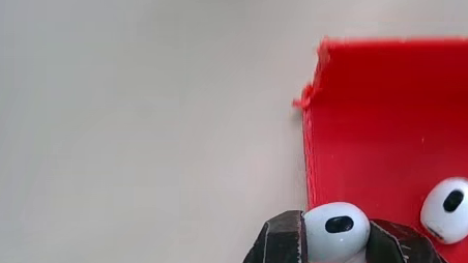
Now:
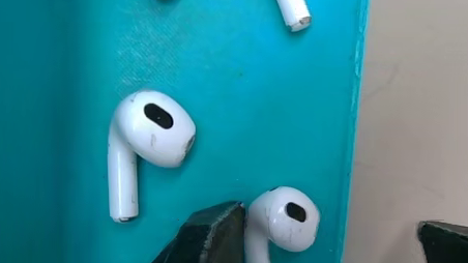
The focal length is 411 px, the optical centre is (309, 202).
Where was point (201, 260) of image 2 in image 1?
on the gripper
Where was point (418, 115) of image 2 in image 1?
out of view
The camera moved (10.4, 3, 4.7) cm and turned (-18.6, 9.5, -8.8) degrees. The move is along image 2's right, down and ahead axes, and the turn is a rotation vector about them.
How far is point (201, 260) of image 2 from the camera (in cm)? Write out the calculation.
Match in image 1: it moves with the camera, so can't triangulate
Depth ≈ 7.0 cm
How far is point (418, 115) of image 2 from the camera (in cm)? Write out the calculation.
Match in image 1: out of view, so can't triangulate
Depth ≈ 10.9 cm
